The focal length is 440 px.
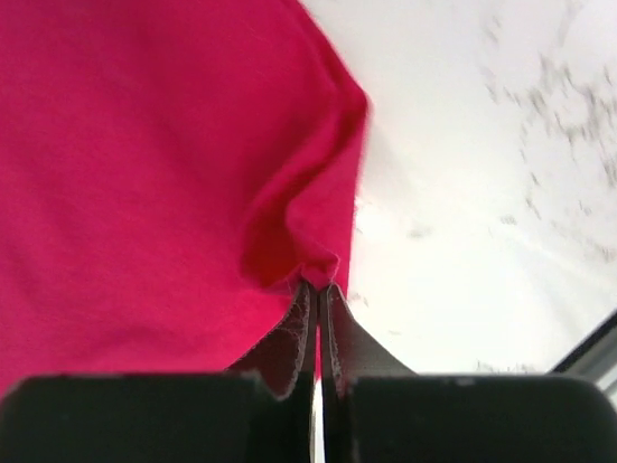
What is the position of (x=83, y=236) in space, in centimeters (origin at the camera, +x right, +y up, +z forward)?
(-7.6, -0.2, 15.0)

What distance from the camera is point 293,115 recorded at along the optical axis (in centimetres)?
15.2

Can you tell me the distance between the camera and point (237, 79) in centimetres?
14.4

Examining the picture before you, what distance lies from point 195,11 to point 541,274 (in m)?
0.193

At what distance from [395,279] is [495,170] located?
6.3 centimetres

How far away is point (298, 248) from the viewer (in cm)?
16.0

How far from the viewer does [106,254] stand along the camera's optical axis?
0.506 feet

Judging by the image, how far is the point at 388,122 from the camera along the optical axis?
16.5cm

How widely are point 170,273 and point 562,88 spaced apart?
0.175 meters

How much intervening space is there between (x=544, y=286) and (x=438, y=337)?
2.44 inches

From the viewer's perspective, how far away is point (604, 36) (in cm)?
17.4

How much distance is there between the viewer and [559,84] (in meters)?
0.177

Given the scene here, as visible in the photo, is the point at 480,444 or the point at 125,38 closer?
the point at 480,444

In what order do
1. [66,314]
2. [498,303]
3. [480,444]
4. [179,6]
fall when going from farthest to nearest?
[498,303] → [66,314] → [179,6] → [480,444]

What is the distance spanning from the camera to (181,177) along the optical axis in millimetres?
151

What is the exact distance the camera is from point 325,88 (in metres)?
0.150

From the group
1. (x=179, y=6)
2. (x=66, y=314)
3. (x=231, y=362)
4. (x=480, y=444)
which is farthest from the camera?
(x=231, y=362)

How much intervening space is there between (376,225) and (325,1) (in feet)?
0.278

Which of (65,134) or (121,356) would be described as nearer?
(65,134)

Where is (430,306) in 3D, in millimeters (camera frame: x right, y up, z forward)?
(57, -36, 203)

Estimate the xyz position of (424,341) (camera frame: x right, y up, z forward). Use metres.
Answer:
(0.057, -0.054, 0.211)

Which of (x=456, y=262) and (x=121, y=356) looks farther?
(x=456, y=262)
